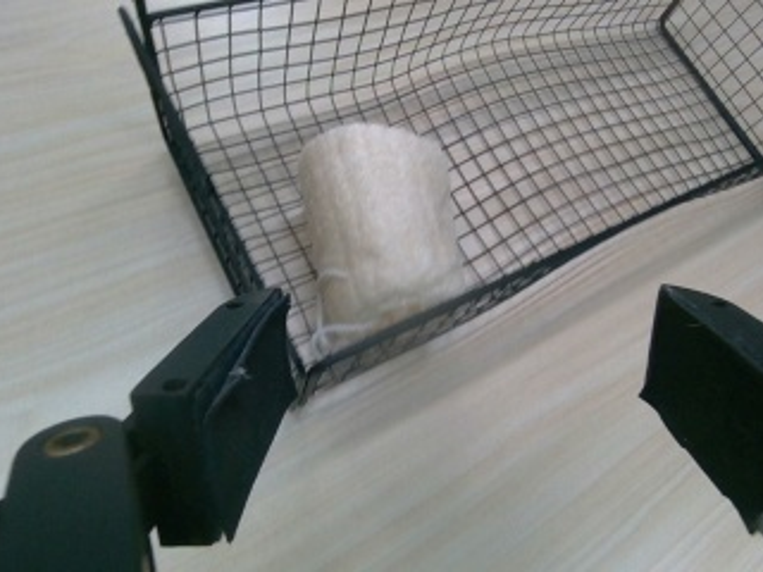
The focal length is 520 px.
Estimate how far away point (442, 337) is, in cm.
25.4
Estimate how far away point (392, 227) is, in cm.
19.5
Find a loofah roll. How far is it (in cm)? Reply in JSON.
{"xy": [373, 170], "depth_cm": 20.2}
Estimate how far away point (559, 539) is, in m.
0.234
